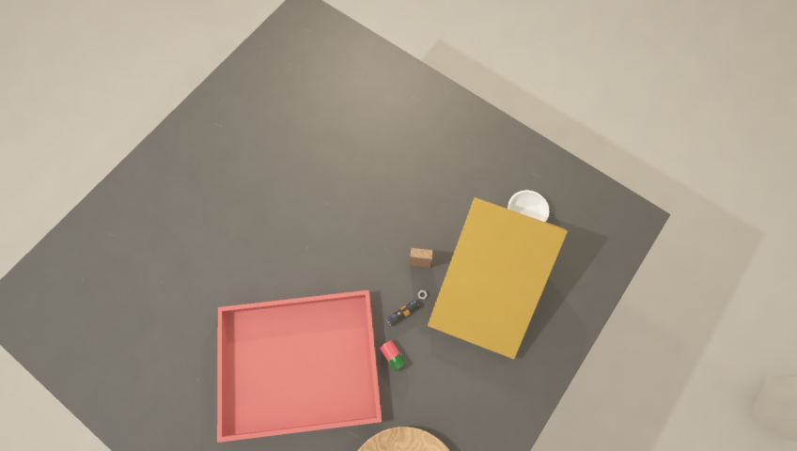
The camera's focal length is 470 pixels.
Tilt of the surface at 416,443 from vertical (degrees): 59 deg
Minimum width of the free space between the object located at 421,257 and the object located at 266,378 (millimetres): 95 millimeters
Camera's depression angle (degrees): 72 deg
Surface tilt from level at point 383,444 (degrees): 32 deg
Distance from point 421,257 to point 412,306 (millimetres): 98 millimeters
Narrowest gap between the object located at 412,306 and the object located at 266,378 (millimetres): 27 millimeters
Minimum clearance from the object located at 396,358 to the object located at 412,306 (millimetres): 26 millimeters
